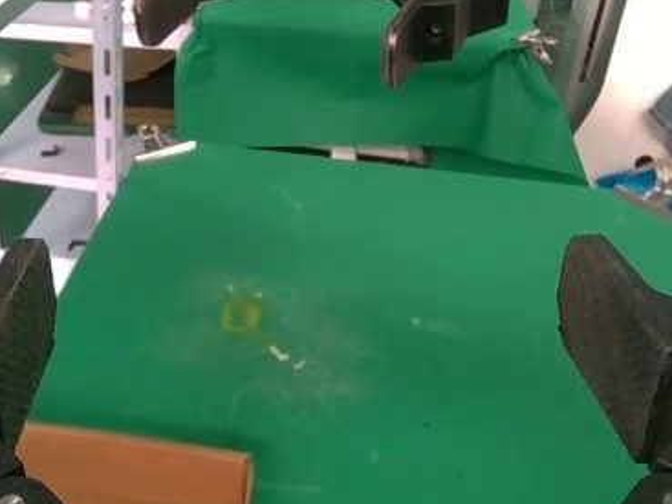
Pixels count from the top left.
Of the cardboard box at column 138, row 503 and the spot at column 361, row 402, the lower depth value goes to the cardboard box at column 138, row 503.
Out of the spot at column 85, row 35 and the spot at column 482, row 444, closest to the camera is the spot at column 482, row 444.
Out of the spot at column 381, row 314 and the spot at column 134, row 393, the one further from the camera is the spot at column 381, row 314.
